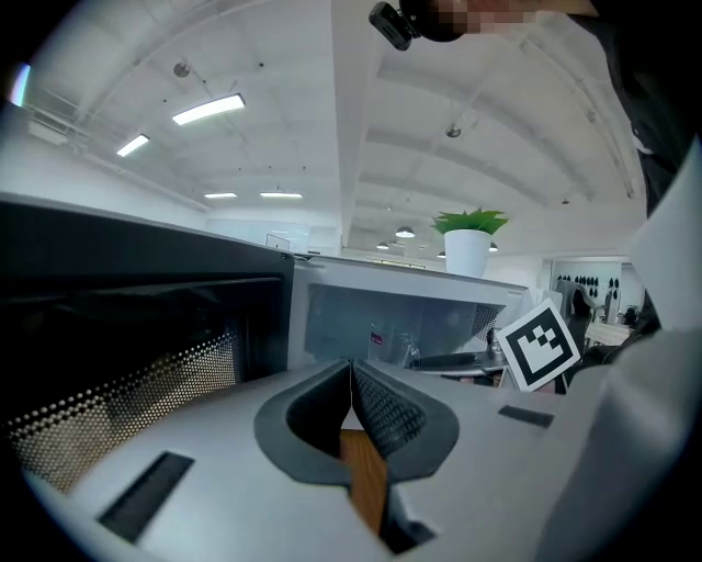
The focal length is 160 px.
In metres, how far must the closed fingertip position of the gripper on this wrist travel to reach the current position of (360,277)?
0.10

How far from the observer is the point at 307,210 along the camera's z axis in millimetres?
5367

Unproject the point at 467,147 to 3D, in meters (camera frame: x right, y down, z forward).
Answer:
(2.335, -2.665, 2.398)

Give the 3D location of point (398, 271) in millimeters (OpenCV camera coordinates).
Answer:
(54, -10, 186)

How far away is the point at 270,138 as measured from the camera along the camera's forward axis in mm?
2815

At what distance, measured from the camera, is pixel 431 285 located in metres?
0.19

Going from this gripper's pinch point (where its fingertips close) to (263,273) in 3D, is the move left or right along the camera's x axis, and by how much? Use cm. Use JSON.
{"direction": "left", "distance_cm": 7.5}

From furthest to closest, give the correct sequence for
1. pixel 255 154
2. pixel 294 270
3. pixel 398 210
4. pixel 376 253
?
pixel 376 253
pixel 398 210
pixel 255 154
pixel 294 270

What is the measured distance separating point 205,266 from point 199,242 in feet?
0.04

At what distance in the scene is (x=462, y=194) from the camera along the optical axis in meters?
3.95

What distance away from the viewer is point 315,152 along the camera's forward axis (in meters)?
3.34

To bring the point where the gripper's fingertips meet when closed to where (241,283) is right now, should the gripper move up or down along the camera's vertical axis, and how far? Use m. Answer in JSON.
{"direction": "up", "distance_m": 0.051}

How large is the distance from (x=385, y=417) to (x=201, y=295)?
114 millimetres

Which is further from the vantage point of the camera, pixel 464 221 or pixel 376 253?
pixel 376 253

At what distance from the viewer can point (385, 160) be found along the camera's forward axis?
3.39m

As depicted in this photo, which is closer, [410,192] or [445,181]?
[445,181]

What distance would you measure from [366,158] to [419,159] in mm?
1224

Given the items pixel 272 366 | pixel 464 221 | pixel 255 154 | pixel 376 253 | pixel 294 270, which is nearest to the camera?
pixel 272 366

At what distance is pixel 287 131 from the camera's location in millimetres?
2644

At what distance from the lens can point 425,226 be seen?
19.195 ft

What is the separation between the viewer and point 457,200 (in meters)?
4.25

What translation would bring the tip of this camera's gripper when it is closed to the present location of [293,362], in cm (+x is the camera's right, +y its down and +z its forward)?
(-8.2, 5.3, 8.3)

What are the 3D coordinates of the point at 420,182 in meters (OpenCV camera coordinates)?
(1.857, -2.618, 3.910)

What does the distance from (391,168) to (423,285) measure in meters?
4.50

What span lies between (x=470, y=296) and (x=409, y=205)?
18.954ft

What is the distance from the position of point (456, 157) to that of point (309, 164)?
355.5cm

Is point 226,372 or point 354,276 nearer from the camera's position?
point 226,372
